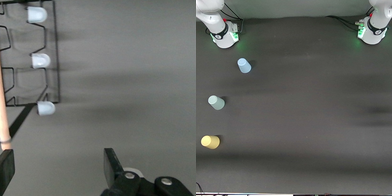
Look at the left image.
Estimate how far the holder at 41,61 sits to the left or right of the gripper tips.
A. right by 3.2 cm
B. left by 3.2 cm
B.
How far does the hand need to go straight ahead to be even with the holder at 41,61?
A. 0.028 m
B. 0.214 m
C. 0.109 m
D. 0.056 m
C.
